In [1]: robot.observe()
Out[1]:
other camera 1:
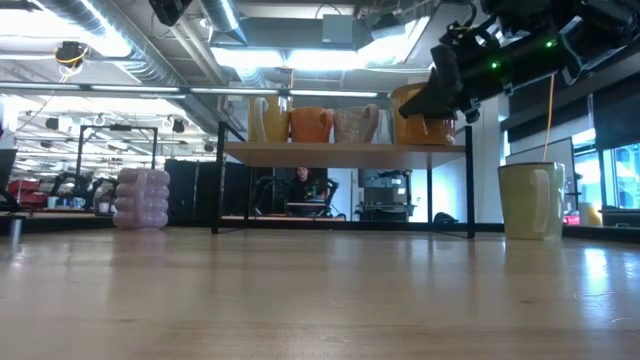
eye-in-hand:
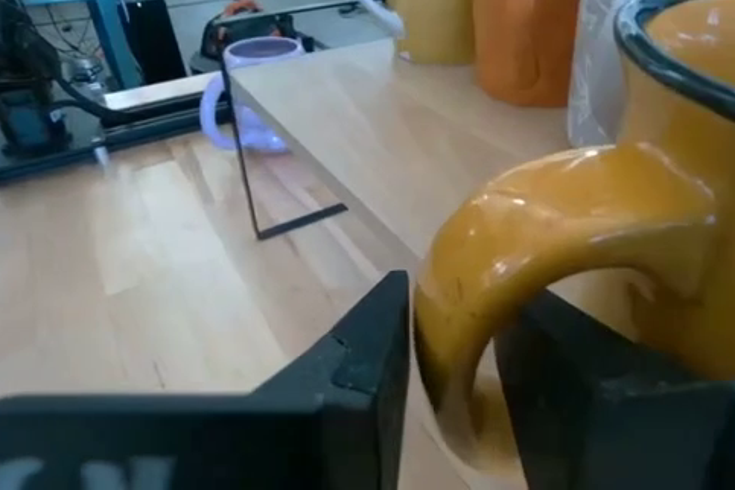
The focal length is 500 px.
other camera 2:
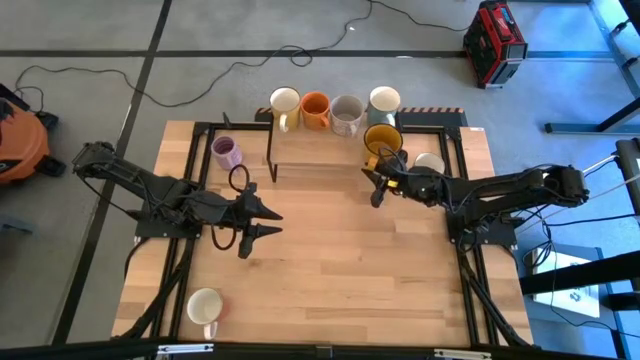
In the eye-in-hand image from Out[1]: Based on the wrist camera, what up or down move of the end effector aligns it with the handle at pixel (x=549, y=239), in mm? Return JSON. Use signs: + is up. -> {"up_mm": 25}
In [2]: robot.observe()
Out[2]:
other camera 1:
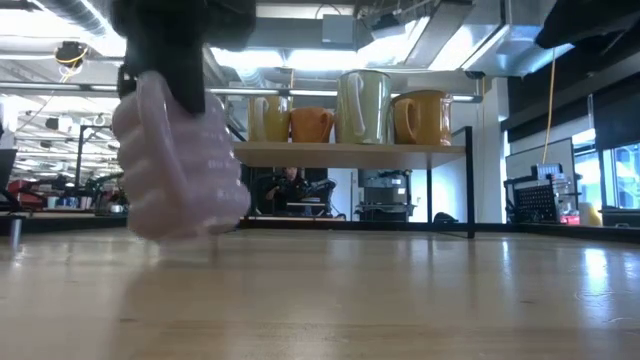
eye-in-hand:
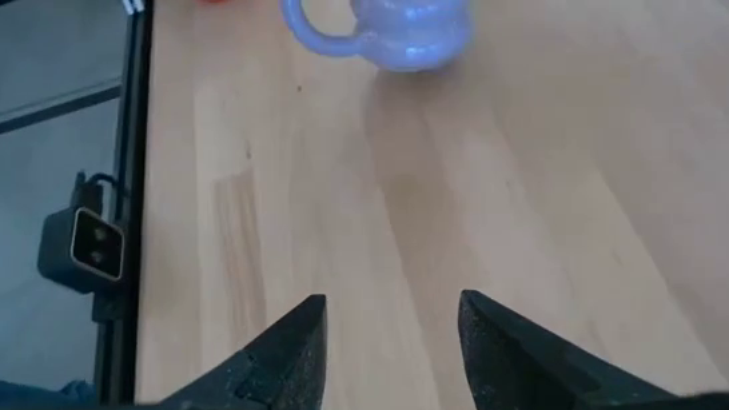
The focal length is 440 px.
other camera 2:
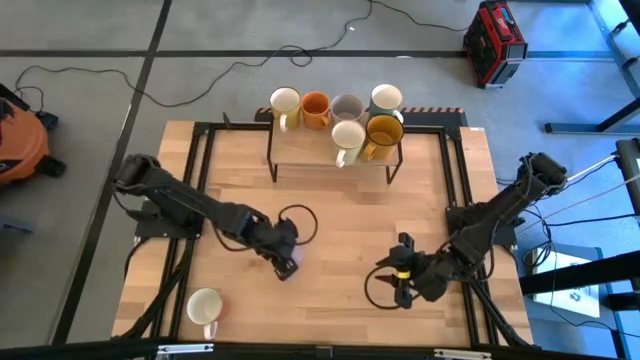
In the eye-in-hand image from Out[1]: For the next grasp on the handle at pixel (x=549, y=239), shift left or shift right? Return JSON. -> {"value": "right"}
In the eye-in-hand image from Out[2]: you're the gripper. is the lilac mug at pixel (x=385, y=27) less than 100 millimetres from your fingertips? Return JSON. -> {"value": false}
